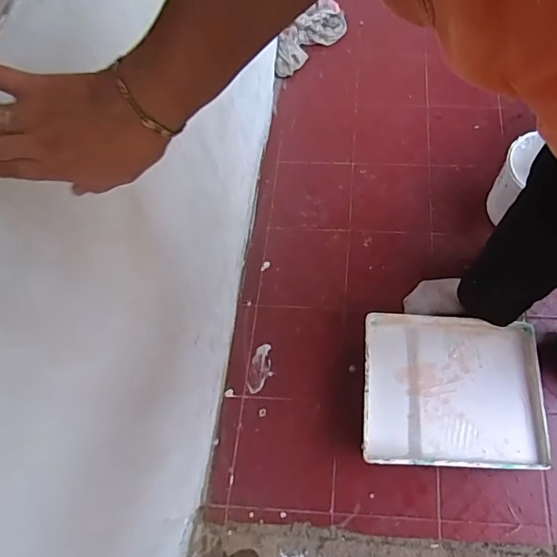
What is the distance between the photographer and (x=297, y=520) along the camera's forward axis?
0.879 metres

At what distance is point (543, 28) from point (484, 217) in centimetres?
91.4

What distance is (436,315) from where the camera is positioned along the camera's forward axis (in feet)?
2.976

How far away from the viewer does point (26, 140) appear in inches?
13.86

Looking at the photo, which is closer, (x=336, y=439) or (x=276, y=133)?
(x=336, y=439)

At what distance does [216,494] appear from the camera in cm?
91.9

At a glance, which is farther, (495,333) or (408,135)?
(408,135)

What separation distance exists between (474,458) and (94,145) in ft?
2.670

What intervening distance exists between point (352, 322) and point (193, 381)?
35.7 cm

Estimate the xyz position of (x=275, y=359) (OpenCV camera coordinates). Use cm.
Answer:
(0.3, 17.3, 99.5)

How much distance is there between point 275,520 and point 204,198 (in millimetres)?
623

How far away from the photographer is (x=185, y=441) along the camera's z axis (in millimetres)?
835

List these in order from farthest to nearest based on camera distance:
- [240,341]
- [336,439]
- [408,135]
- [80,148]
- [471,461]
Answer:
[408,135], [240,341], [336,439], [471,461], [80,148]

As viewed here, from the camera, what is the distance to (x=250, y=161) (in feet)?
3.844

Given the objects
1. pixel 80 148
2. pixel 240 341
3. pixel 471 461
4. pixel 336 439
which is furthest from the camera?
pixel 240 341

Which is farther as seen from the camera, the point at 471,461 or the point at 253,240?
the point at 253,240

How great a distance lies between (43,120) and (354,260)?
2.565 ft

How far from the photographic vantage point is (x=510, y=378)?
0.863m

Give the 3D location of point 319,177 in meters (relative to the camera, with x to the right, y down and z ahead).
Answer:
(0.117, -0.264, 1.148)

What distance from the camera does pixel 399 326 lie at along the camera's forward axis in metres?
0.940

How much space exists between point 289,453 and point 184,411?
0.768ft

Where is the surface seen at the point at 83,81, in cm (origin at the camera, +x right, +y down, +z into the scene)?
(-13.9, -14.7, 34.9)

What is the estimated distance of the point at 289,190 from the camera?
45.09 inches
